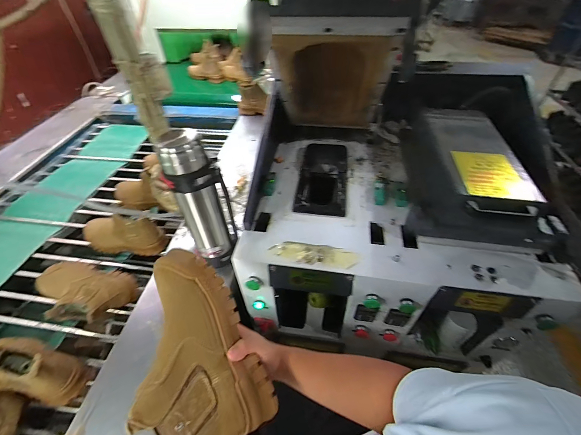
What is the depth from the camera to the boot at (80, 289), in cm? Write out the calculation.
Edges: (35, 285), (138, 297)
Real size across the view ≈ 29.3 cm
Size in the image = √((138 − 35)² + (297 − 285)²) = 104 px
Focal length ≈ 280 px
Depth = focal length × real size ÷ size in the image = 280 × 29.3 ÷ 104 = 78.9 cm
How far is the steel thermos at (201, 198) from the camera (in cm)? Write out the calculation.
Edges: (170, 129), (230, 256)
Real size across the view ≈ 36.0 cm
Size in the image = √((230 − 170)² + (256 − 129)²) = 140 px
Depth = focal length × real size ÷ size in the image = 280 × 36.0 ÷ 140 = 72.0 cm
